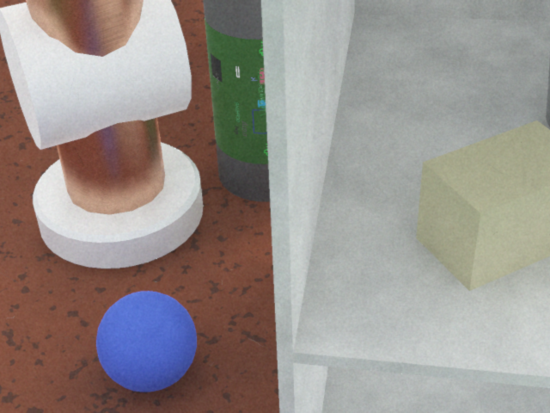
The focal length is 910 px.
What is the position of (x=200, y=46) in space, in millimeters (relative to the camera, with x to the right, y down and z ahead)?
(-80, -172, 979)

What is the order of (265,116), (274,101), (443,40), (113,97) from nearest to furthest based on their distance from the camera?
1. (274,101)
2. (443,40)
3. (113,97)
4. (265,116)

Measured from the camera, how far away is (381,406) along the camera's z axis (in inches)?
23.29

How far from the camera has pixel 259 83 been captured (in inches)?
27.37

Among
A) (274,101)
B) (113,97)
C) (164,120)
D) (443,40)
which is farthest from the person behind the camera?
(164,120)

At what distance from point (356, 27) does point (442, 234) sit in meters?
0.23

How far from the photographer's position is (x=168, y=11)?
2.081ft

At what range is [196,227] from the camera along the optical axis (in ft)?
2.43

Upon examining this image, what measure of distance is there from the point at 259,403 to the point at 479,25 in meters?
0.29

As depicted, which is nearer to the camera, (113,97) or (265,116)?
(113,97)

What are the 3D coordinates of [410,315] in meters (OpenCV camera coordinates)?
(0.060, 0.048, 0.403)

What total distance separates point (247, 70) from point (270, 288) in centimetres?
16.7

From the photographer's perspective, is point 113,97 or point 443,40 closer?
point 443,40

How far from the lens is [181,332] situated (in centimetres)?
58.6

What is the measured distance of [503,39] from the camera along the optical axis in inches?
23.24

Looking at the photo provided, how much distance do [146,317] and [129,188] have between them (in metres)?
0.15

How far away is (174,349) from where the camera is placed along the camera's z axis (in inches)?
22.86

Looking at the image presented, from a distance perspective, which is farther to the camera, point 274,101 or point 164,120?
point 164,120

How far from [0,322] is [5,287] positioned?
37 millimetres

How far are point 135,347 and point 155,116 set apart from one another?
0.616ft

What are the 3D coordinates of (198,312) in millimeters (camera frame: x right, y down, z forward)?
(-56, 79, 672)

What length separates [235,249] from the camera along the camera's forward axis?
72.5cm

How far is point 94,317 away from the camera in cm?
67.2
